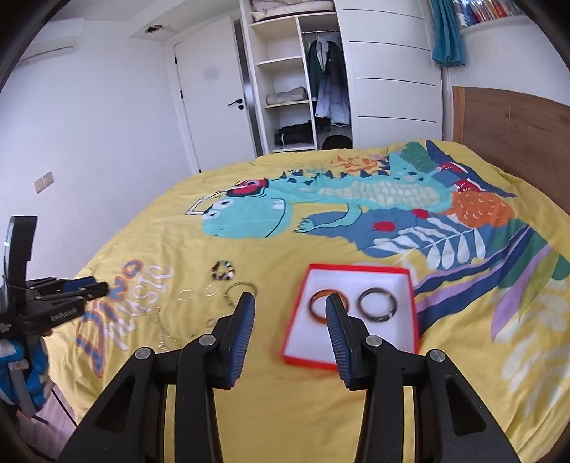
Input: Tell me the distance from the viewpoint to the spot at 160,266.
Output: 554 millimetres
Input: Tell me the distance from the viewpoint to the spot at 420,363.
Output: 66 millimetres
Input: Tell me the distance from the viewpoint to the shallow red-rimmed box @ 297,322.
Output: 376 millimetres
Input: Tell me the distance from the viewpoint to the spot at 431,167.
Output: 770 millimetres
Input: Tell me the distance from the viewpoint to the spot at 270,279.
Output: 473 millimetres
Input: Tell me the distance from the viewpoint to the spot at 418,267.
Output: 414 millimetres
